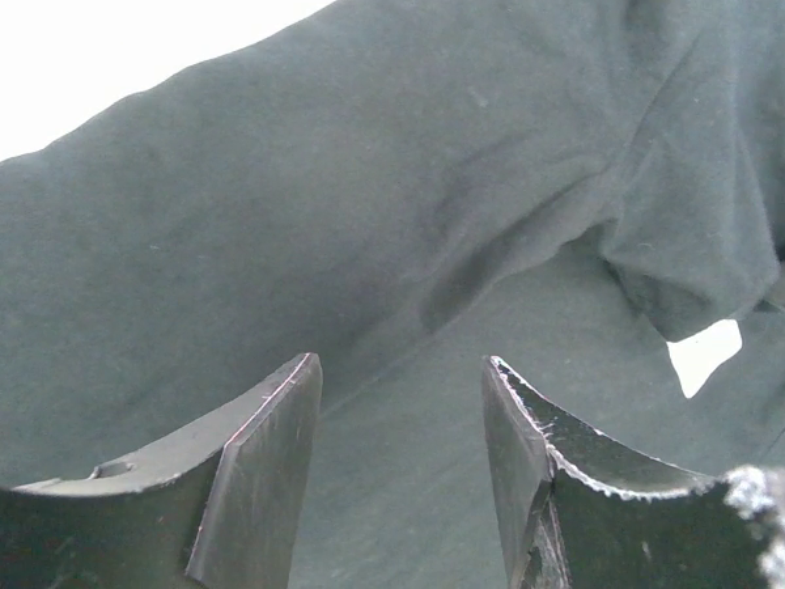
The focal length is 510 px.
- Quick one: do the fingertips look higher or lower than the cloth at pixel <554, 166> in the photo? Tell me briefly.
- In the photo, the fingertips appear lower than the cloth at pixel <554, 166>.
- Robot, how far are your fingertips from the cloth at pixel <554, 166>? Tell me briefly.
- About 0.096 m from the cloth at pixel <554, 166>.
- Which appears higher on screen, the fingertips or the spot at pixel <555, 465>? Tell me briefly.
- In the picture, the fingertips appear higher than the spot at pixel <555, 465>.
